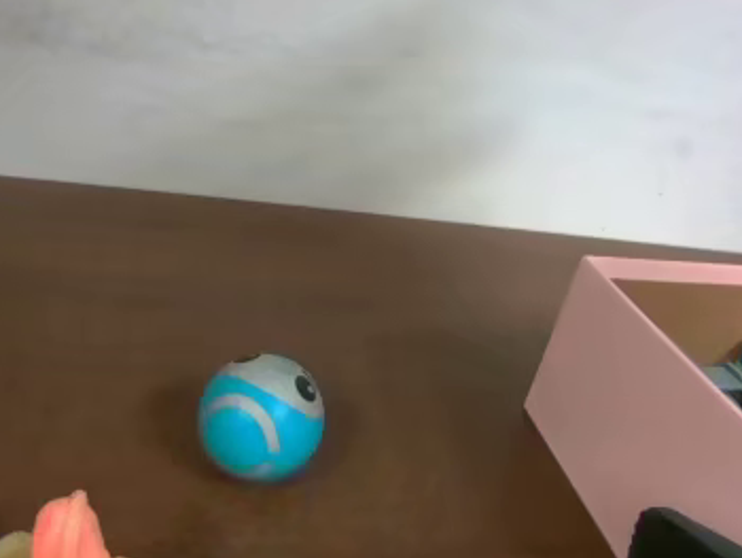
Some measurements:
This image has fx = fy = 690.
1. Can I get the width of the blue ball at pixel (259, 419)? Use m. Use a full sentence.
The blue ball at pixel (259, 419) is roughly 0.055 metres across.
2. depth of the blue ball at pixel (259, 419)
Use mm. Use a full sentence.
In this image, the depth of the blue ball at pixel (259, 419) is roughly 297 millimetres.
